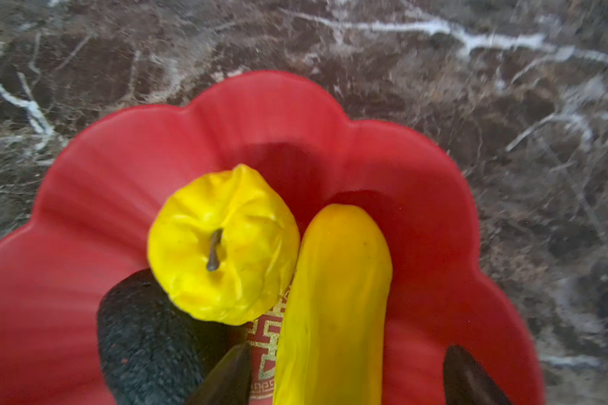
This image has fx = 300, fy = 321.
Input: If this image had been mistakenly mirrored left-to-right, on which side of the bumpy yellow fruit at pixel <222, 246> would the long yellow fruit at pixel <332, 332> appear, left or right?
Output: Left.
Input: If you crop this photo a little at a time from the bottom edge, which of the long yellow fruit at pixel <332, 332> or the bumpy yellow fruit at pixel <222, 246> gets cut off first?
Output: The long yellow fruit.
